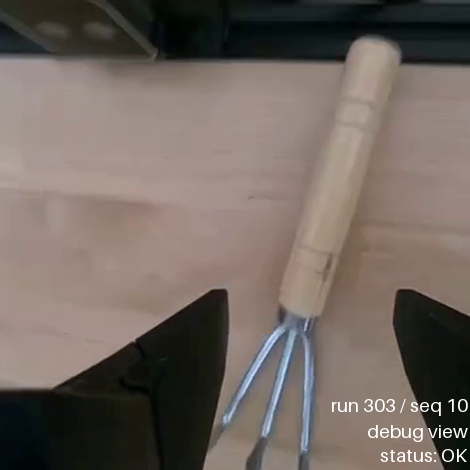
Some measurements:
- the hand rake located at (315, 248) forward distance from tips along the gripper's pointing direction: 4.3 cm
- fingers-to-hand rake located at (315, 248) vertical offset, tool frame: Up by 0.1 cm
